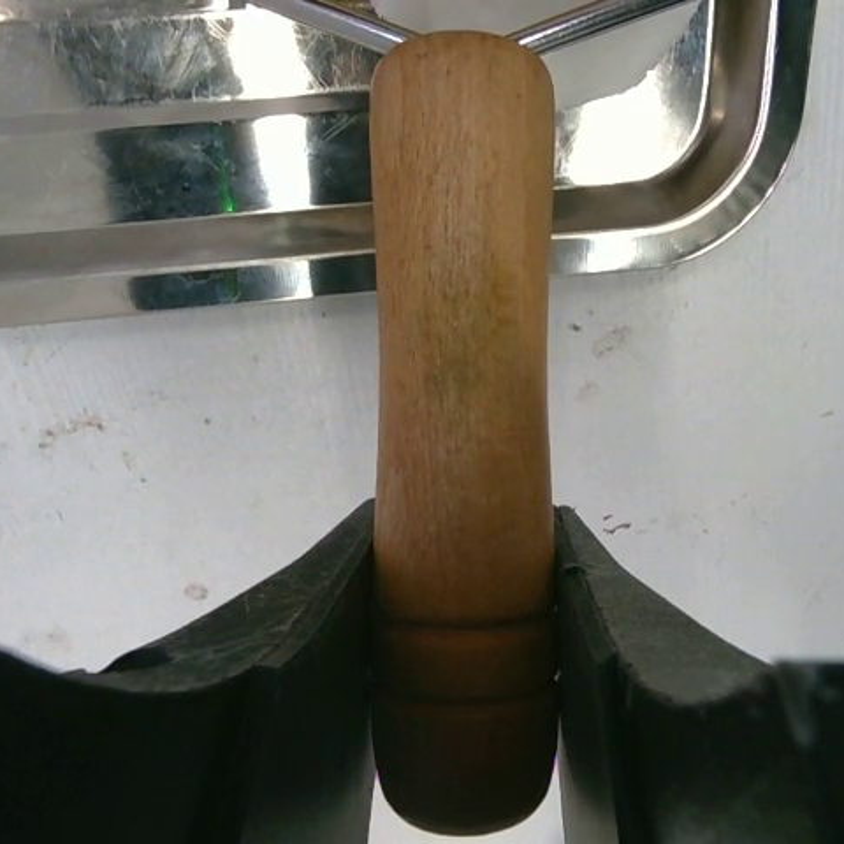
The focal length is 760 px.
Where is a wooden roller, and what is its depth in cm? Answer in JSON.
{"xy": [463, 95], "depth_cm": 11.1}
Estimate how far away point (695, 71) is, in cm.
18.0
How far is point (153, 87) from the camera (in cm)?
16.8
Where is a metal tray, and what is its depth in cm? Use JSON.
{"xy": [44, 159], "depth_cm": 17.2}
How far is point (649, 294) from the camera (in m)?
0.206
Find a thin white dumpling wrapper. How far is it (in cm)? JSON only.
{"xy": [603, 65], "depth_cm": 17.7}
